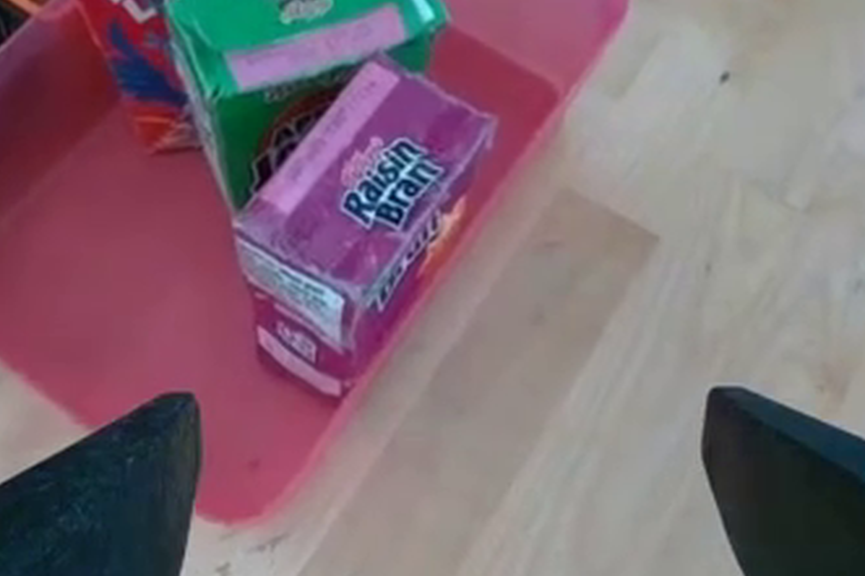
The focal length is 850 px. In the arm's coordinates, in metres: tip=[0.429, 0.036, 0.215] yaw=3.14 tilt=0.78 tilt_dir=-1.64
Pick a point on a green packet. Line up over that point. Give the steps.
Green packet: pixel (277, 29)
Spot straight below the gripper: (362, 573)
Offset right in the picture ≈ -0.031 m
Offset up in the picture ≈ 0.140 m
Picture right, in the arm's axes = (cos(yaw), sin(yaw)) = (cos(3.14), sin(3.14)) = (-1.000, 0.002)
Picture up, in the arm's axes = (-sin(yaw), cos(yaw)) = (-0.002, -1.000)
Move = offset right * picture right + offset up * picture up = -0.031 * (-1.000, 0.002) + 0.140 * (-0.002, -1.000) = (0.031, -0.140) m
Goal = tip + move = (0.429, 0.036) + (0.031, -0.140) = (0.460, -0.104) m
Length of the move = sqrt(0.031^2 + (-0.140)^2) = 0.143 m
Already lined up (within 0.02 m)? 0.143 >= 0.02, so no
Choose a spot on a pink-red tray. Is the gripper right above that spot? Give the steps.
Pink-red tray: pixel (45, 233)
Spot straight below the gripper: (362, 573)
Offset right in the picture ≈ -0.134 m
Offset up in the picture ≈ 0.136 m
Picture right, in the arm's axes = (cos(yaw), sin(yaw)) = (cos(3.14), sin(3.14)) = (-1.000, 0.002)
Picture up, in the arm's axes = (-sin(yaw), cos(yaw)) = (-0.002, -1.000)
Move = offset right * picture right + offset up * picture up = -0.134 * (-1.000, 0.002) + 0.136 * (-0.002, -1.000) = (0.134, -0.136) m
Goal = tip + move = (0.429, 0.036) + (0.134, -0.136) = (0.563, -0.100) m
Length of the move = sqrt(0.134^2 + (-0.136)^2) = 0.191 m
Lined up (within 0.02 m)? 0.191 >= 0.02, so no
